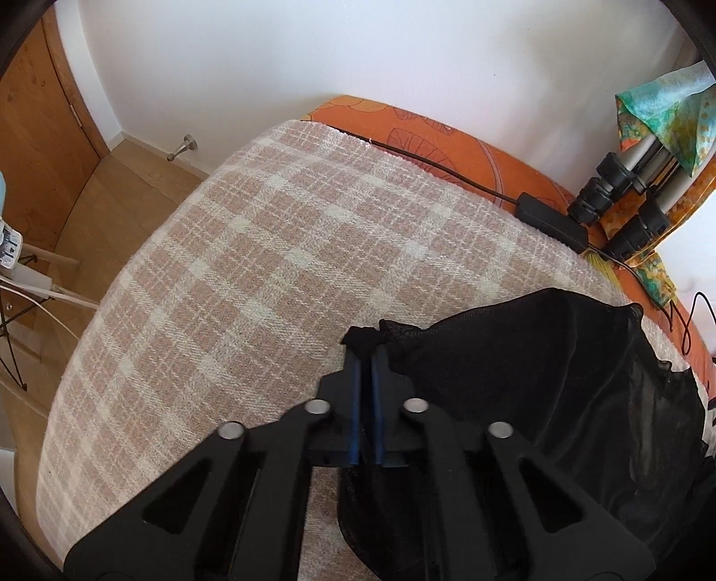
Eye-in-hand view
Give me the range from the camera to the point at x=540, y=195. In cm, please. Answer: 19.2 centimetres.
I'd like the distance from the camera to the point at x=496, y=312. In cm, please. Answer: 13.4 centimetres.
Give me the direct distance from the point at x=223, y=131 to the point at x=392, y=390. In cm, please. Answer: 54.6 centimetres.
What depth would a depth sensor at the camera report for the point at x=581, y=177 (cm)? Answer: 18.1 centimetres.
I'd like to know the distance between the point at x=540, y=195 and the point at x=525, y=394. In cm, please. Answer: 17.1 centimetres.
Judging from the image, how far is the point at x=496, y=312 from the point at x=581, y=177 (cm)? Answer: 18.3 centimetres.
